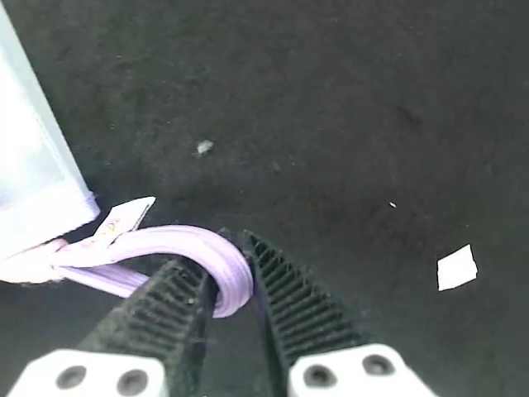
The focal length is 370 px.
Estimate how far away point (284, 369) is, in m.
0.08
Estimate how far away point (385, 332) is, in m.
0.23
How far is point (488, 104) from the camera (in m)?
0.20
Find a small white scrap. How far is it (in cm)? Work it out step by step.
Pixel: (457, 266)
Edge pixels: (437, 272), (474, 262)
Span in pixels = √((474 - 437)² + (272 - 262)²) = 38 px
True span ≈ 2.3 cm
Depth = focal length × true span / span in pixels = 370 × 2.3 / 38 = 22.4 cm
